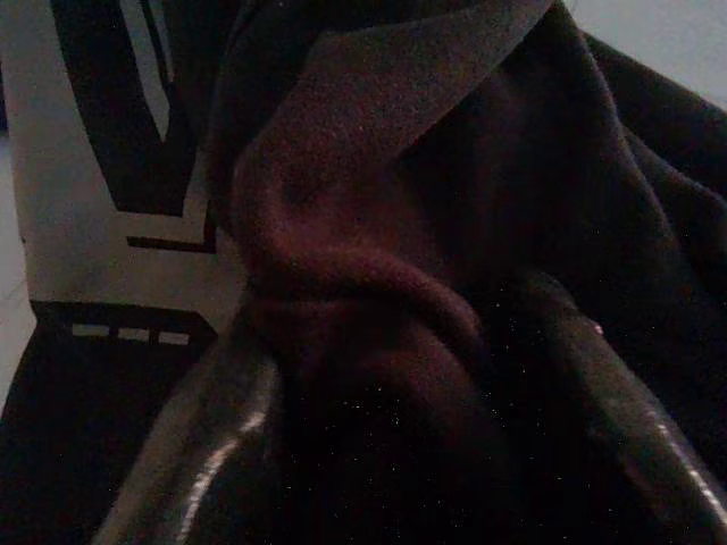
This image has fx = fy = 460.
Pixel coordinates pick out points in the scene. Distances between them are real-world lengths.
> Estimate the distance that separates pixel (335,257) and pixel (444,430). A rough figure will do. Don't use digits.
three centimetres
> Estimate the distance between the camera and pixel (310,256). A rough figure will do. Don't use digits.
eight centimetres
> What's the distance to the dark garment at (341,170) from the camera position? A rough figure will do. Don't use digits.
eight centimetres
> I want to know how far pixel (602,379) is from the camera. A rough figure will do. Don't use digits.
six centimetres
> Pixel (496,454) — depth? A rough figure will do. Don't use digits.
seven centimetres
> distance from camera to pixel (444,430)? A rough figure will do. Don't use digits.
seven centimetres
